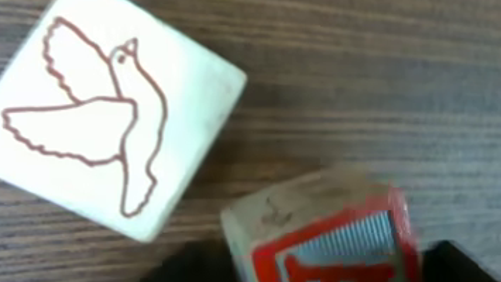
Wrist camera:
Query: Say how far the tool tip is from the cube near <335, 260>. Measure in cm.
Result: Distance is 2 centimetres.
